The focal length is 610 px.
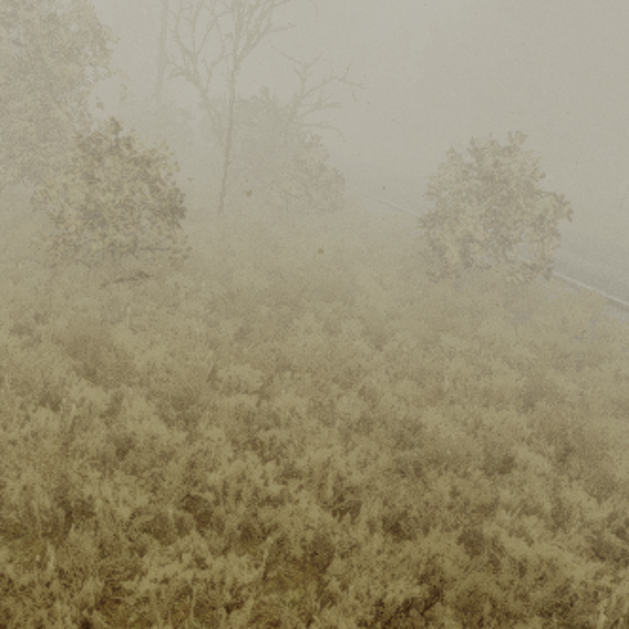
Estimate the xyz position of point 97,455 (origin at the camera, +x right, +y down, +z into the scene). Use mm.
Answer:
(-2169, 1413, 5713)

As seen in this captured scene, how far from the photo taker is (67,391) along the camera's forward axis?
6.64 m

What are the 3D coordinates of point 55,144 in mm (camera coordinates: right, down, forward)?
(-5525, -3603, 12359)

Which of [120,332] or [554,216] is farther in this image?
[554,216]

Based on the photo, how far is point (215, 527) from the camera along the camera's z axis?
17.7 feet

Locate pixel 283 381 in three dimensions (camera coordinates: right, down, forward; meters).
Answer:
(-0.44, 0.87, 7.76)

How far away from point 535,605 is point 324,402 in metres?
3.00

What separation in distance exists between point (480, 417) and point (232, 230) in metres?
9.02

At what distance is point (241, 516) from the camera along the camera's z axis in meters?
5.27

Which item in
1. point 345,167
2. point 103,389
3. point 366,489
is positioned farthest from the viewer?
point 345,167

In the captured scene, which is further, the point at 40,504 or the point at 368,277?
the point at 368,277

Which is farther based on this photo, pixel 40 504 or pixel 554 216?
pixel 554 216

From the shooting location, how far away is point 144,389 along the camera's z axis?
7273mm

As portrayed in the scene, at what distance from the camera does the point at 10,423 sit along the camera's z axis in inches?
212

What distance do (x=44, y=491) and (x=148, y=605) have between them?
1.41m

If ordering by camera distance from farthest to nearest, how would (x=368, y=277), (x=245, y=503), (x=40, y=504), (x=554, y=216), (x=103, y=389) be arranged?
(x=554, y=216) → (x=368, y=277) → (x=103, y=389) → (x=245, y=503) → (x=40, y=504)

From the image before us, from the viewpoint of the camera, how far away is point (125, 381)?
23.8 feet

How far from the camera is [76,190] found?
9807 mm
